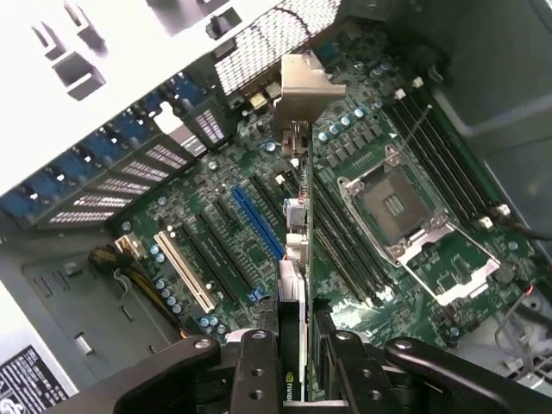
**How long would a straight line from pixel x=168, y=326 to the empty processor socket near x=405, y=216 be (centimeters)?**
24.6 cm.

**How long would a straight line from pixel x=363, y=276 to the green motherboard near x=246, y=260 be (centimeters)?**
11.3 cm.

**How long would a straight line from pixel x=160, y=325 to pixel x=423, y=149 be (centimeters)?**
29.5 cm.

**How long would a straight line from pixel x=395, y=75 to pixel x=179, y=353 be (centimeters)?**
32.3 cm.

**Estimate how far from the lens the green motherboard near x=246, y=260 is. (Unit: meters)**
0.324 m.

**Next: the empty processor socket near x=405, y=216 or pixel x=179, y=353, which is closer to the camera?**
Pixel x=179, y=353.

